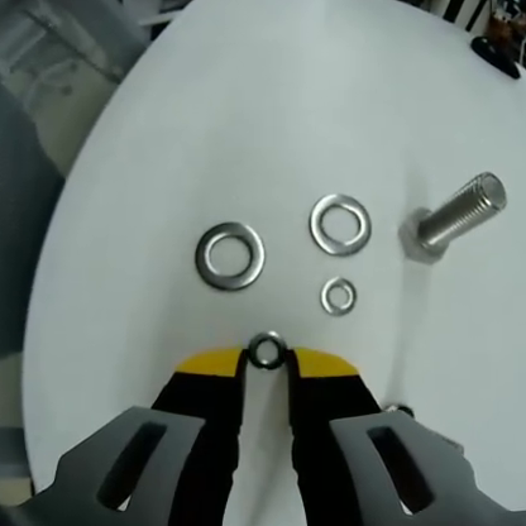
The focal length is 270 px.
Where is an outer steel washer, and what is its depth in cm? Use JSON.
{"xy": [238, 230], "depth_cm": 14.1}
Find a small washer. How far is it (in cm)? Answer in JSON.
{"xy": [336, 283], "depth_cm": 13.2}
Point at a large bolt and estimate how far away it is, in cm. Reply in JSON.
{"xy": [429, 230], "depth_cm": 11.8}
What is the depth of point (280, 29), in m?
0.211
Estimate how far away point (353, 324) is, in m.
0.124
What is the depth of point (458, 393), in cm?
10.5
